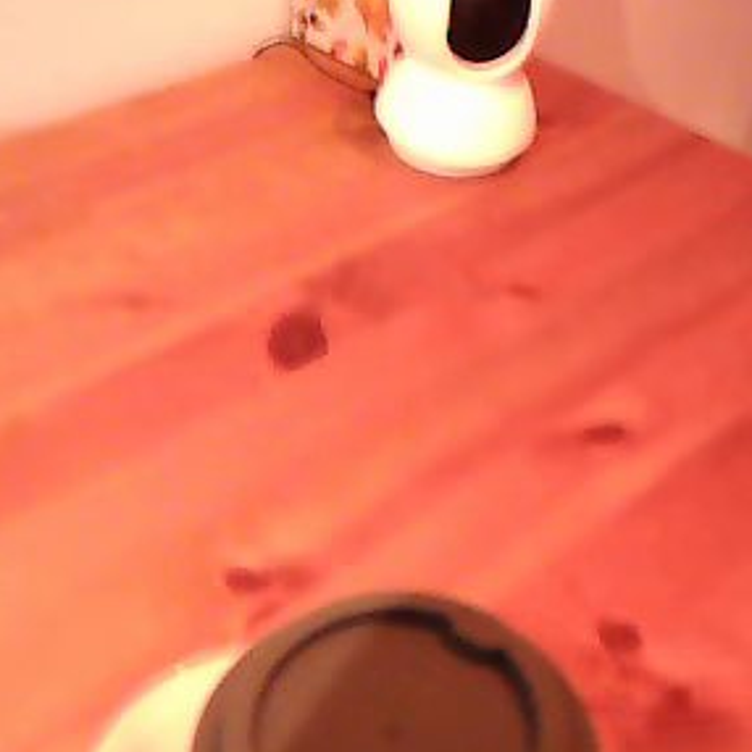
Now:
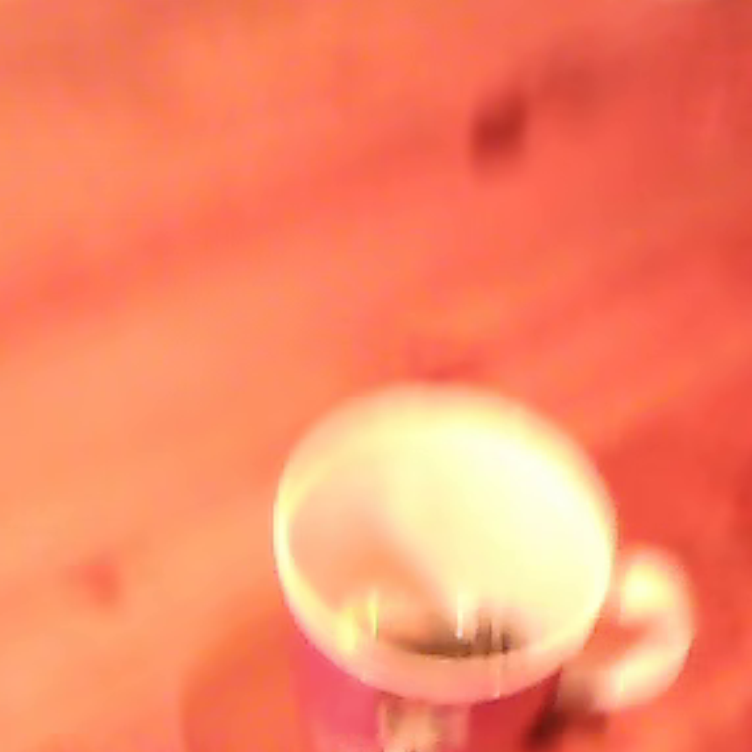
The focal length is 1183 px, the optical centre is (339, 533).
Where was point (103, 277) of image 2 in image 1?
out of view
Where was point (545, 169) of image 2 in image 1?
[345, 374]
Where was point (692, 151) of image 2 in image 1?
[486, 344]
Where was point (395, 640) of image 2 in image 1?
out of view
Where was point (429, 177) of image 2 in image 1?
[230, 393]
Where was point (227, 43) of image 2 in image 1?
[9, 277]
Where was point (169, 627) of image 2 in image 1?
out of view
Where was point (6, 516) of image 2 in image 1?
out of view
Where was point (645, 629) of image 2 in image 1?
out of view
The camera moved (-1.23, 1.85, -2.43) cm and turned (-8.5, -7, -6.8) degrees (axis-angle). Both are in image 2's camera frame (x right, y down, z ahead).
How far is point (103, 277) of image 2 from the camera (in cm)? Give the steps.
Match in image 1: out of view, so can't triangulate
Depth by eye: about 44.5 cm
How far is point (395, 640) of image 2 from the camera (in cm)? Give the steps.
Match in image 1: out of view, so can't triangulate
Depth by eye: about 34.9 cm
